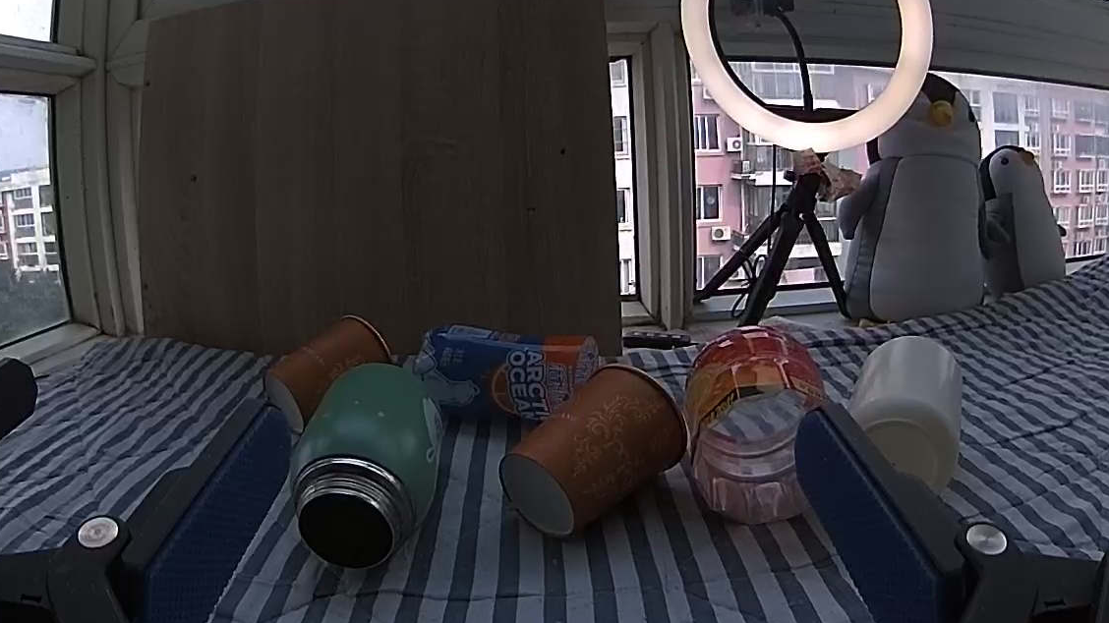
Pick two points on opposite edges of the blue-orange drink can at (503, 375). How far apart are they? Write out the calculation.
Real size ~ 5.4 cm
Endpoints: (500, 410), (507, 333)
Size in the image = sqrt((507 - 500)**2 + (410 - 333)**2) = 77 px
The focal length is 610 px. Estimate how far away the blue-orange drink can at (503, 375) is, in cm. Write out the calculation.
Distance = focal length * real size / size in the image = 610 * 5.4 / 77 = 42.8 cm
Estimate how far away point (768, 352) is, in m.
0.31
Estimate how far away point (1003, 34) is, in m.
0.61
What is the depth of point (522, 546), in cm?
27.6
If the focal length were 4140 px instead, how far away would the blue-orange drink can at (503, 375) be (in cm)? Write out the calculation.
Distance = focal length * real size / size in the image = 4140 * 5.4 / 77 = 290.3 cm
